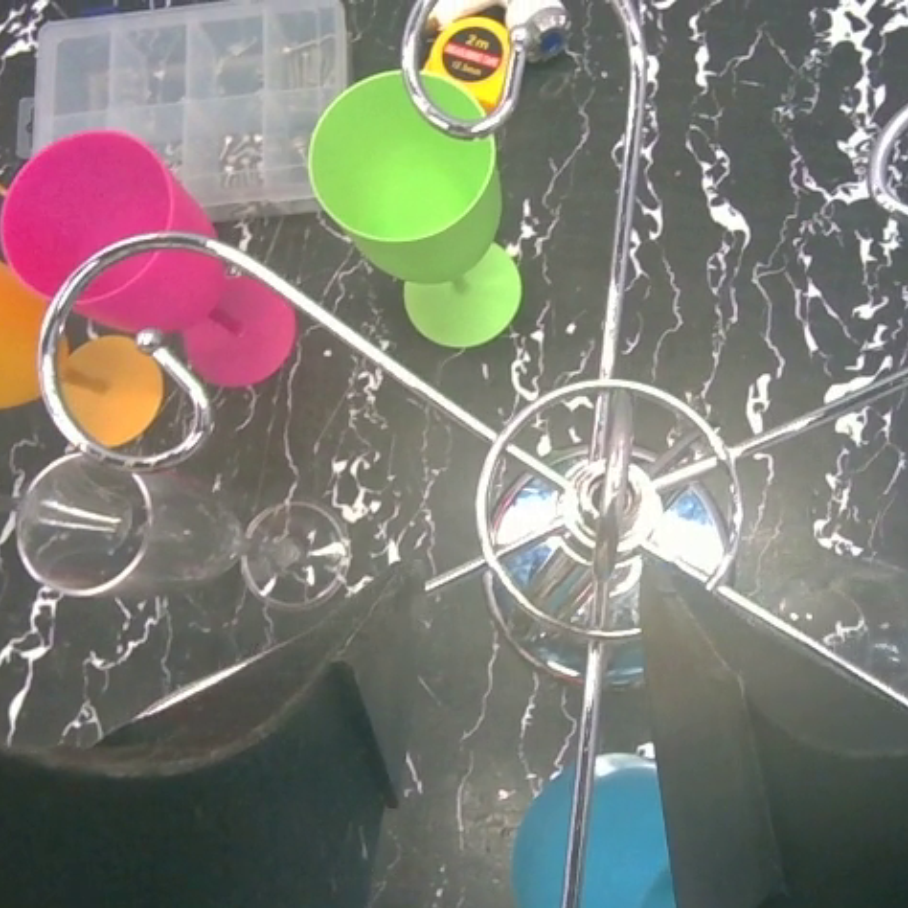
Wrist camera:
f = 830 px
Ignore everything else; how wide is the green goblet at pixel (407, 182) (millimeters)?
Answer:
74mm.
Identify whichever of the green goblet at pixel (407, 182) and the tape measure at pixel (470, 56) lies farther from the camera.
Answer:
The tape measure.
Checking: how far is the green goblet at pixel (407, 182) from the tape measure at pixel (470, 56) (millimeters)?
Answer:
170mm.
